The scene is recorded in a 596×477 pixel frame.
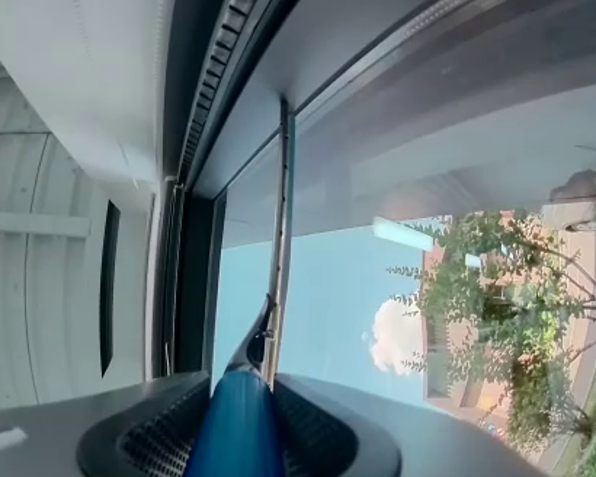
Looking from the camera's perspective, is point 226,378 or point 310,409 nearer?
point 310,409

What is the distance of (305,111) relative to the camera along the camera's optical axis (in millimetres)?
180

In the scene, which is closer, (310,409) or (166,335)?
(310,409)

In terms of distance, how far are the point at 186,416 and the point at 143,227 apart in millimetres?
1094

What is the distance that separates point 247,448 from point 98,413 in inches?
2.11

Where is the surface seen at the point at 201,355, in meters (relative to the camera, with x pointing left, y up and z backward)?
(0.197, -0.247, -0.391)

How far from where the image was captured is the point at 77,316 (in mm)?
852

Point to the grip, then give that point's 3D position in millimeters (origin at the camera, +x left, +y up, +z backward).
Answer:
[227, 461], at (19, -75, -49)

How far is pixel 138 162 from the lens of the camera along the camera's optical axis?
1.309 ft

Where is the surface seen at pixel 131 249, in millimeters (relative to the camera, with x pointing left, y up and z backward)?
(787, -34, -861)

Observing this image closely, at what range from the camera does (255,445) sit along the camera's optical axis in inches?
2.33

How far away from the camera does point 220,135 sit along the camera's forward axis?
214 millimetres

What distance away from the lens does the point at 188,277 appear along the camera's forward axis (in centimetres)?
38.1

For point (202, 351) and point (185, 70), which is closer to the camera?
point (185, 70)

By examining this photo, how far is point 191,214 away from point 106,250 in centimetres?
91.3

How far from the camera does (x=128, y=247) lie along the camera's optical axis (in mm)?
857

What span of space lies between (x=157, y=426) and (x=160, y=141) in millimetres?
393

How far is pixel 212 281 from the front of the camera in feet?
1.429
